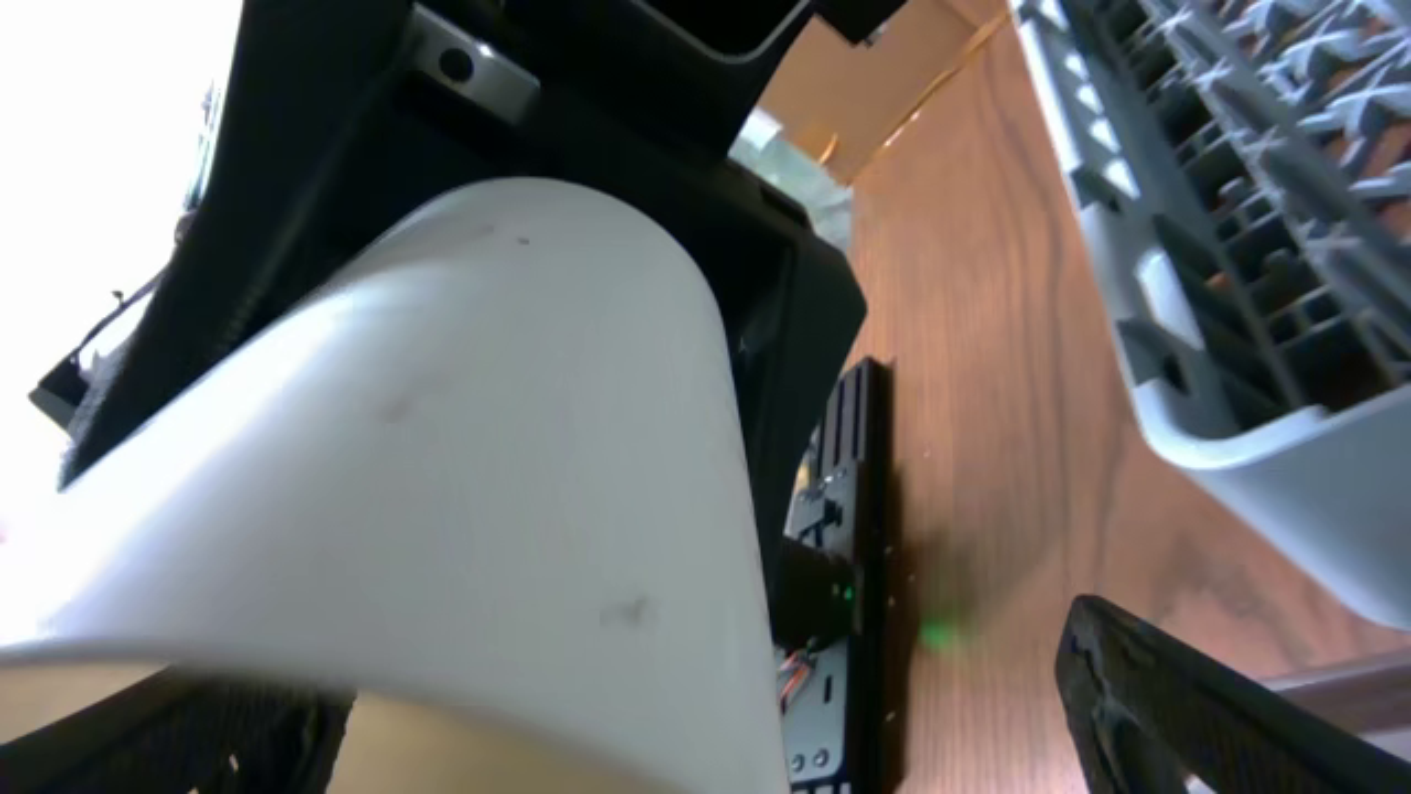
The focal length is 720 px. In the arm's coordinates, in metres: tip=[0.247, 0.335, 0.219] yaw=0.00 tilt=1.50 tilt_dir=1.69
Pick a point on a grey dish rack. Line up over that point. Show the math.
Grey dish rack: at (1266, 263)
Where the gripper would land: below the picture
Offset right in the picture: about 0.101 m
Offset up in the picture: about 0.228 m
Picture right, in the arm's axes = (cos(yaw), sin(yaw)) = (cos(0.00), sin(0.00)) = (1.000, 0.000)
Picture up, in the arm's axes = (-sin(yaw), cos(yaw)) = (0.000, 1.000)
Move = offset right * picture right + offset up * picture up = 0.101 * (1.000, 0.000) + 0.228 * (0.000, 1.000) = (0.101, 0.228) m
Target = tip + move = (0.247, 0.335) + (0.101, 0.228) = (0.348, 0.563) m
Distance to move = sqrt(0.101^2 + 0.228^2) = 0.249 m
Lined up before the move (within 0.02 m)? 0.249 >= 0.02, so no
